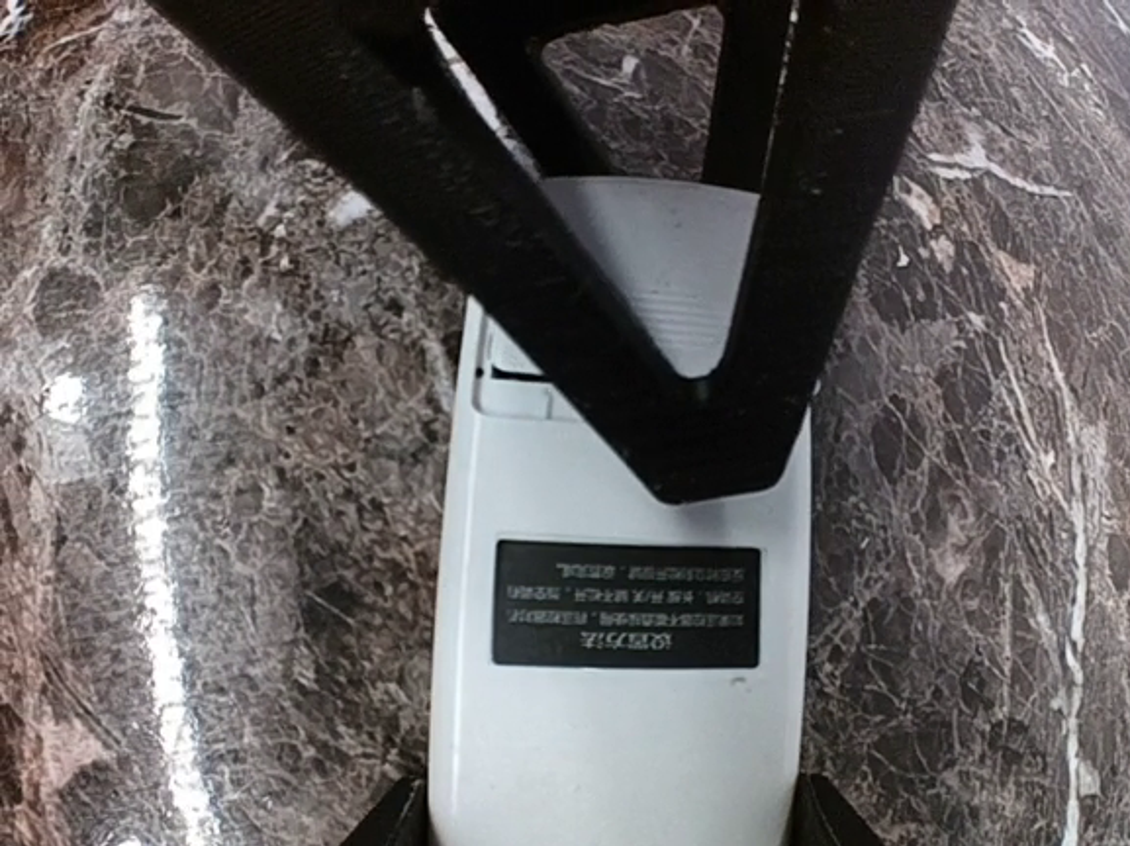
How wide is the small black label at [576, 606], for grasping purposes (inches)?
0.6 inches

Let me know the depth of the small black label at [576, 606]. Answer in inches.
3.5 inches

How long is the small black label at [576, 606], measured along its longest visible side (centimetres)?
3.6 centimetres

